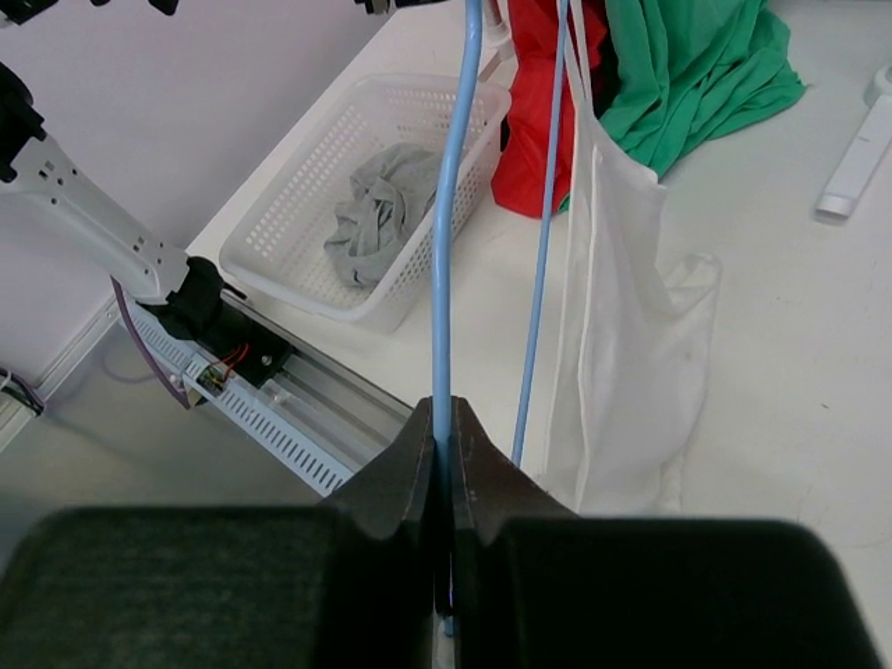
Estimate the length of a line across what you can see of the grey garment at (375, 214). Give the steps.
True span ≈ 19.5 cm
Opposite edges: (338, 274), (419, 146)
Span in the image = √((419 - 338)² + (274 - 146)²) = 151 px
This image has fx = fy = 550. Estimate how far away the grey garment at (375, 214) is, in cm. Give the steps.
Distance = focal length · true span / span in the image = 550 · 19.5 / 151 = 71.0 cm
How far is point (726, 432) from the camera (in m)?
0.48
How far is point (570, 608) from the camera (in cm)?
3.0
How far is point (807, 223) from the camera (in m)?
0.54
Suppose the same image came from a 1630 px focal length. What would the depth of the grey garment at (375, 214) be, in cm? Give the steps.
Distance = focal length · true span / span in the image = 1630 · 19.5 / 151 = 210.5 cm
